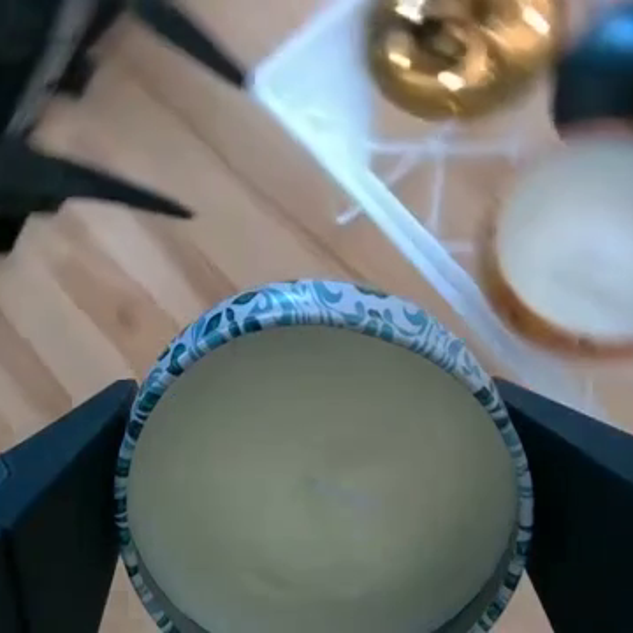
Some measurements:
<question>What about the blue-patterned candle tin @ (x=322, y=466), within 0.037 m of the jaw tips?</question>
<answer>yes</answer>
